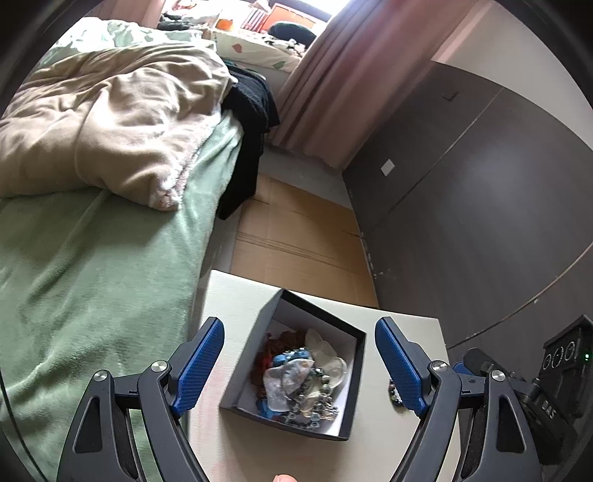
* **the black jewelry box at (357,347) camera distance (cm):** 21.4
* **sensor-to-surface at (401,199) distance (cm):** 103.8
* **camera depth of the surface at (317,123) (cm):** 127.8
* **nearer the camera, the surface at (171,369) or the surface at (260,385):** surface at (171,369)
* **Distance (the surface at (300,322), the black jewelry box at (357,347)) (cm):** 6.4
